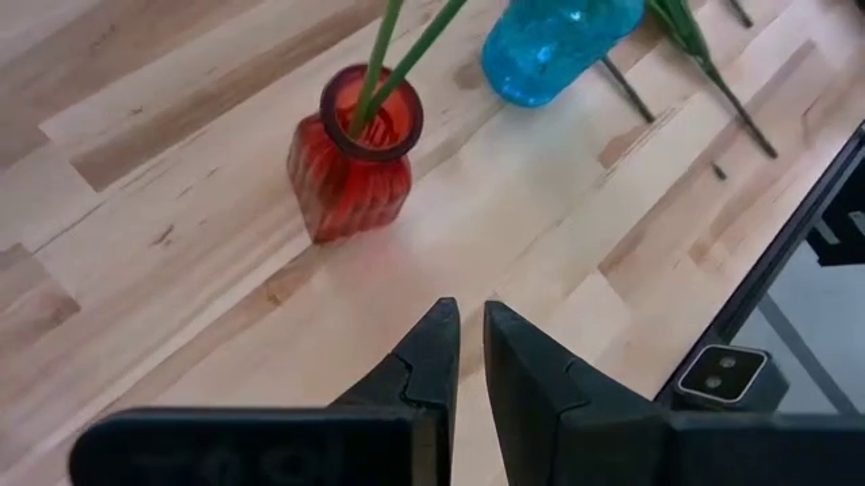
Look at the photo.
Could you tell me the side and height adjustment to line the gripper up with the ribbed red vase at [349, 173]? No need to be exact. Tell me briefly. 2 in to the left and 1 in up.
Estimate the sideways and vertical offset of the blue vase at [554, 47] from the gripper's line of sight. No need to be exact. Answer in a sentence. Shift it 2 in to the right and 3 in up.
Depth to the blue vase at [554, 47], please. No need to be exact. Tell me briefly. Estimated at 10 in.
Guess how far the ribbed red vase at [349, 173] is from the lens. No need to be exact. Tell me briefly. About 7 in.
